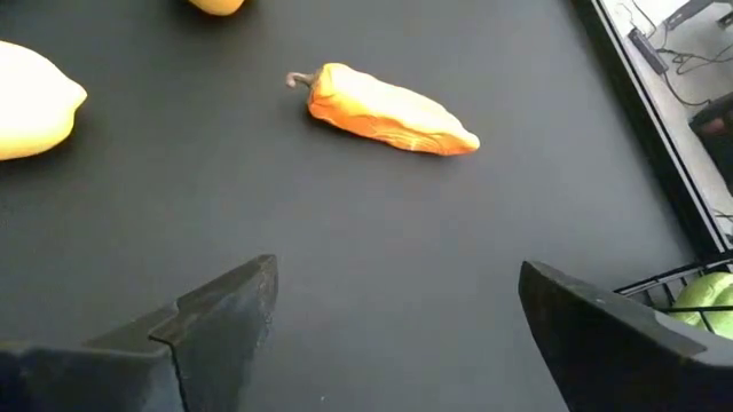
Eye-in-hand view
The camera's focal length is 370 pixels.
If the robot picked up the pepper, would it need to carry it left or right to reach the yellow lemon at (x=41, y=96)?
left

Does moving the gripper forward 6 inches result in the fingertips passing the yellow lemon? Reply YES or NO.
YES.

